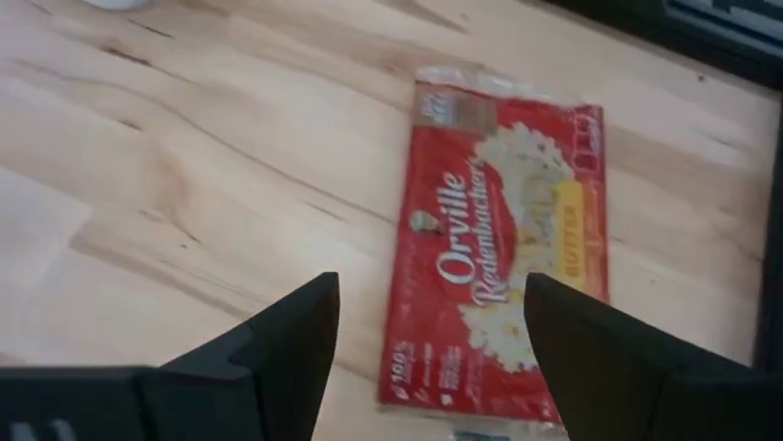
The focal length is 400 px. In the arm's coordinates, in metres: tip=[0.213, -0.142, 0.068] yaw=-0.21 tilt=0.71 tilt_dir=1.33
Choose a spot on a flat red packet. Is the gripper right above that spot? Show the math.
Flat red packet: pixel (502, 233)
Spot straight below the gripper: (419, 315)
Offset right in the image ≈ 0.038 m
Offset up in the image ≈ 0.037 m
Image right, in the arm's axes = (cos(yaw), sin(yaw)) = (cos(-0.21), sin(-0.21)) = (0.978, -0.208)
Image up, in the arm's axes = (-sin(yaw), cos(yaw)) = (0.208, 0.978)
Move = offset right × image right + offset up × image up = 0.038 × (0.978, -0.208) + 0.037 × (0.208, 0.978) = (0.045, 0.028) m
Target = tip + move = (0.213, -0.142) + (0.045, 0.028) = (0.258, -0.114) m
Length of the move = √(0.045² + 0.028²) = 0.053 m
Lined up (within 0.02 m)? 0.053 ≥ 0.02, so no
